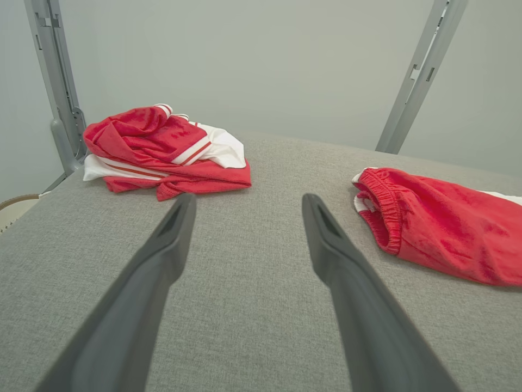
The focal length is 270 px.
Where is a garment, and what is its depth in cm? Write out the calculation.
Pixel: (164, 151)
Opposite edges: (84, 163), (238, 141)
Apparent size = √((238 − 84)² + (163 − 141)²) = 156 px
Physical size ≈ 20.7 cm
Distance from the camera = focal length × physical size / apparent size = 270 × 20.7 / 156 = 35.8 cm
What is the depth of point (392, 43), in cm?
66.4
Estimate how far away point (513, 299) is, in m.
0.245
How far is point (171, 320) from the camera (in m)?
0.212
